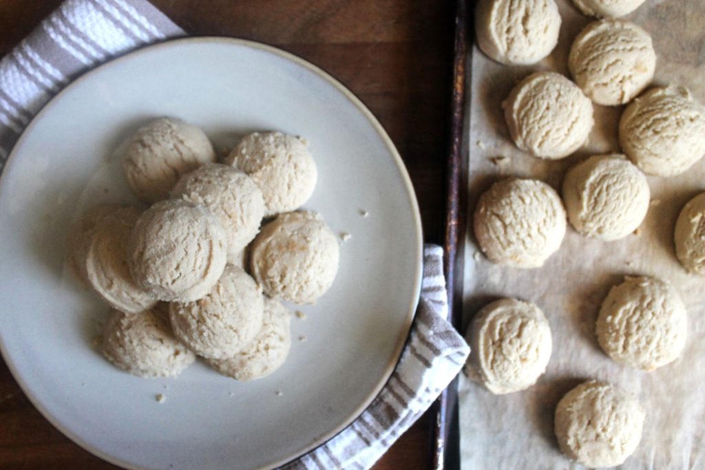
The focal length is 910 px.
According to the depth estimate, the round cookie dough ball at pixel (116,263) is 46.1 cm from the camera.
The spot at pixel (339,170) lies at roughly 49.8 cm from the camera.
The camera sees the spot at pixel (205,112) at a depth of 50.0 cm.
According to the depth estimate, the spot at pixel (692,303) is 51.5 cm from the camera.
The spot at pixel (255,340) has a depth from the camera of 47.7 cm.
